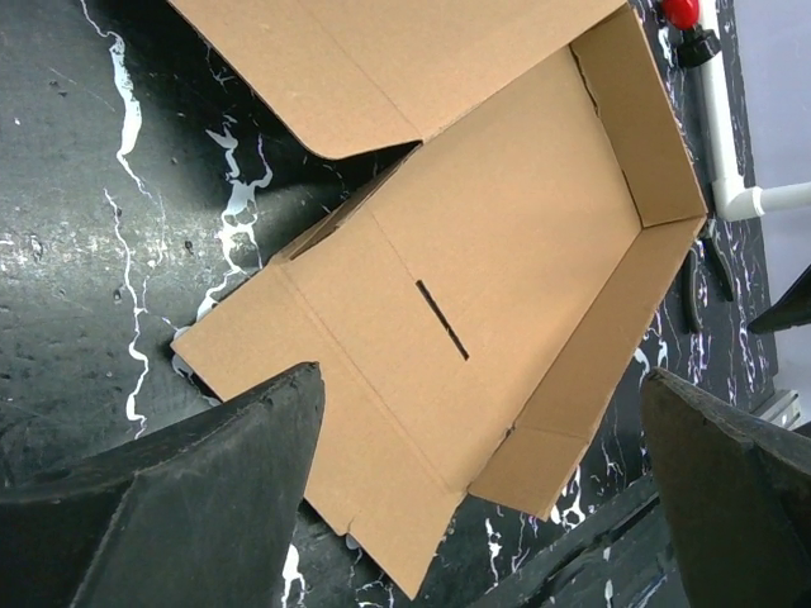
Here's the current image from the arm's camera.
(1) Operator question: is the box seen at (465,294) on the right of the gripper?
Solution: no
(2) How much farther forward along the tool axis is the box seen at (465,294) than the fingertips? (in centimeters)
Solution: 14.4
